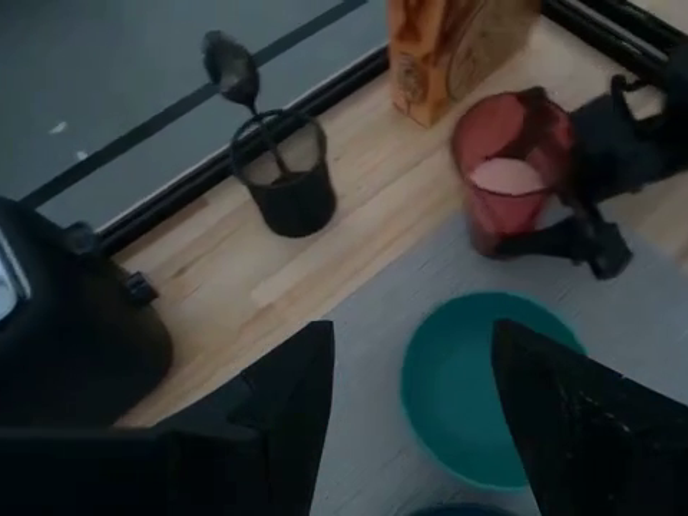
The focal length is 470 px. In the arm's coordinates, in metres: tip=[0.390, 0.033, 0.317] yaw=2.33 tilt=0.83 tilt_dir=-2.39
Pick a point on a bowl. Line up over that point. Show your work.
Bowl: at (449, 394)
Spot straight below the gripper: (385, 460)
Gap right in the picture: about 0.056 m
Gap up in the picture: about 0.052 m
Picture right, in the arm's axes = (cos(yaw), sin(yaw)) = (cos(2.33), sin(2.33)) = (-0.688, 0.725)
Picture up, in the arm's axes = (-sin(yaw), cos(yaw)) = (-0.725, -0.688)
Move = gap right * picture right + gap up * picture up = 0.056 * (-0.688, 0.725) + 0.052 * (-0.725, -0.688) = (-0.076, 0.005) m
Goal = tip + move = (0.390, 0.033) + (-0.076, 0.005) = (0.314, 0.038) m
Length of the move = sqrt((-0.076)^2 + 0.005^2) = 0.076 m
Lined up already (within 0.02 m)? 0.076 >= 0.02, so no
